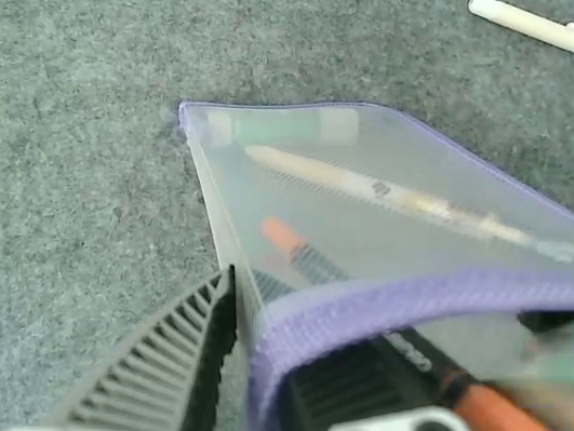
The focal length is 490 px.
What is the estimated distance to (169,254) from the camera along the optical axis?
27.3cm

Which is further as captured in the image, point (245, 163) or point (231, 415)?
point (231, 415)

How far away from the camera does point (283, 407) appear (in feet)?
0.323

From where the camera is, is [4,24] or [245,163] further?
[4,24]

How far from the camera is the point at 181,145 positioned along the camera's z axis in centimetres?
27.8

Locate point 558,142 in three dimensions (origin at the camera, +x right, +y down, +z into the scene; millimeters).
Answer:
(169, -46, 308)

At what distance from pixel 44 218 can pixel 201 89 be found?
0.113 m

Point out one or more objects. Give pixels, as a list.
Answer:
- orange-tipped pen (280,234)
- cream pen (386,193)

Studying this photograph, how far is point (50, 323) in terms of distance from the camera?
0.262 metres

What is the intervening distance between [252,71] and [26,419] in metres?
0.227

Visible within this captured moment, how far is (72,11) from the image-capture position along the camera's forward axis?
0.275m

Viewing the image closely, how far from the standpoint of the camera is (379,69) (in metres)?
0.297

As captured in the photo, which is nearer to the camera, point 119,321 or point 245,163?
point 245,163

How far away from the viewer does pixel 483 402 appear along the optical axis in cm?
9.0

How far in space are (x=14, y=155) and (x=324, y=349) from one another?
0.239 metres

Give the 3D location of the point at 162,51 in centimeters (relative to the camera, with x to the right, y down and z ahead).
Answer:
(-7.2, -9.6, 28.1)

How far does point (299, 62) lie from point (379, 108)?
2.20 inches

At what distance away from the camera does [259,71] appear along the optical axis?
0.943ft
